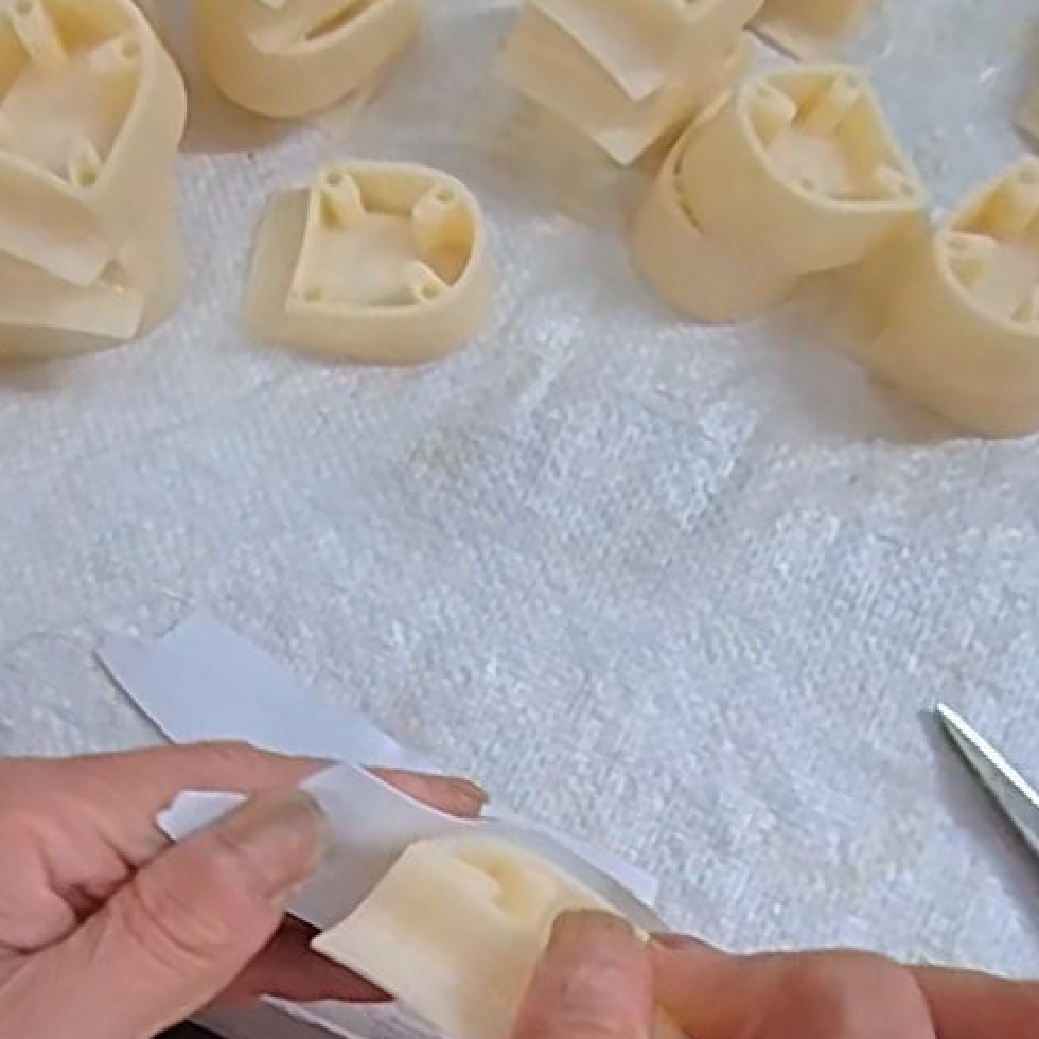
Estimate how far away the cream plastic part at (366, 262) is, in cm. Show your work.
Opposite edges: (249, 265), (490, 265)
Actual span: about 6.3 cm
Span in the image = 490 - 249 = 241 px
Focal length: about 1210 px
Depth = focal length * actual span / span in the image = 1210 * 6.3 / 241 = 31.6 cm
